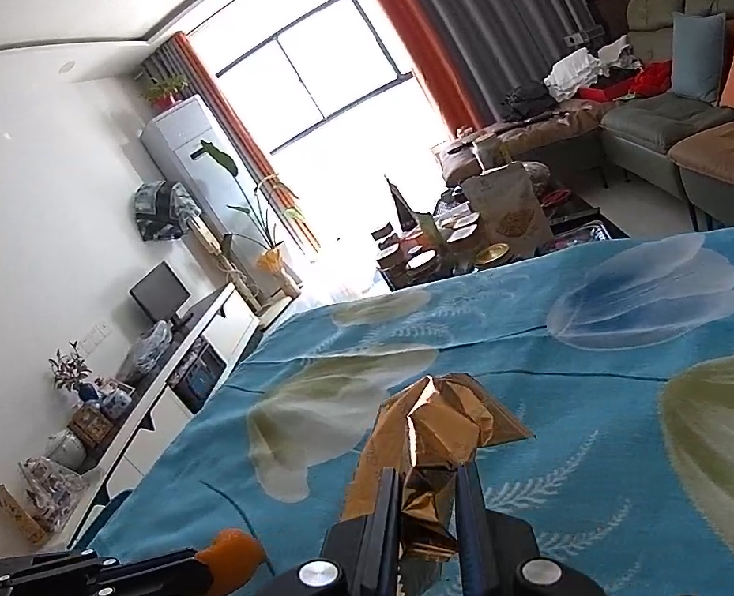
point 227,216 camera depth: 3.22 meters.
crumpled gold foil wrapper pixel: 445,417
